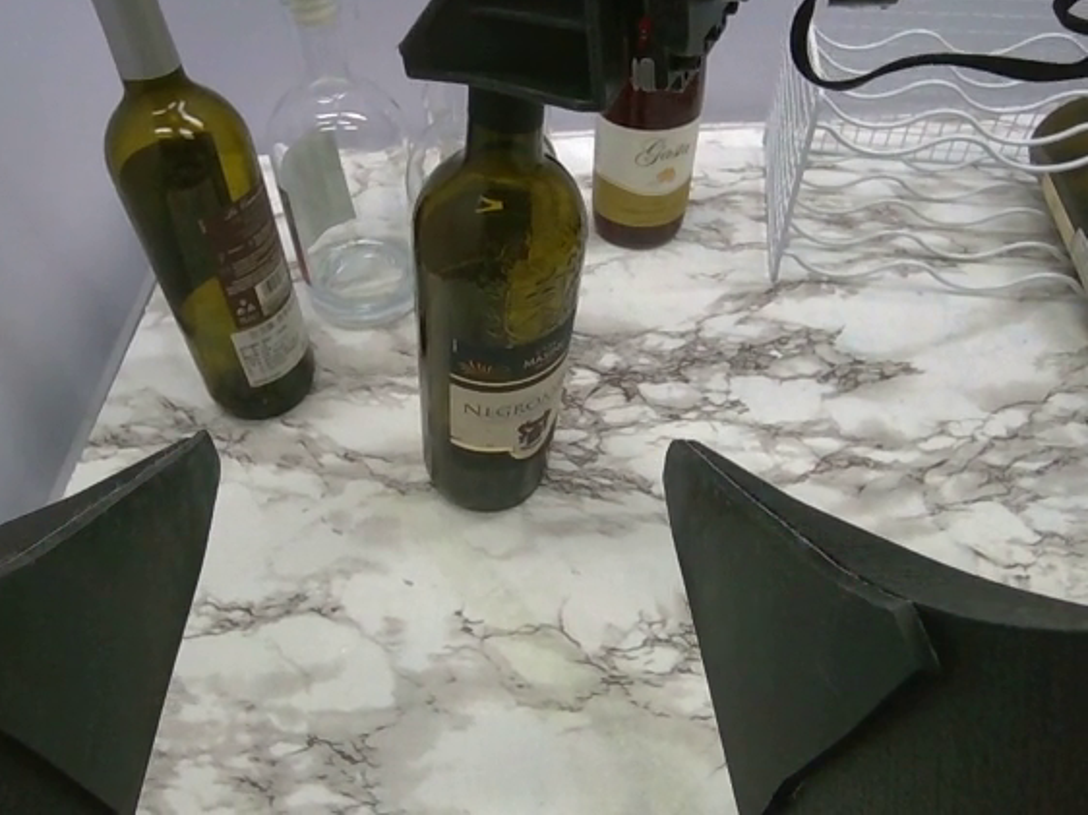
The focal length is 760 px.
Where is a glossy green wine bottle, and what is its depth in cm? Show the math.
Position in the image: (182, 157)
Edge pixels: (115, 184), (248, 131)
Size in the image = √((248 − 115)² + (184 − 131)²) = 143 px
True size ≈ 7.1 cm
Depth = focal length × true size ÷ size in the image = 760 × 7.1 ÷ 143 = 37.7 cm
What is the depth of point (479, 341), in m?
0.329
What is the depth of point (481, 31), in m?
0.236
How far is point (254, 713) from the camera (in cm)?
36.6
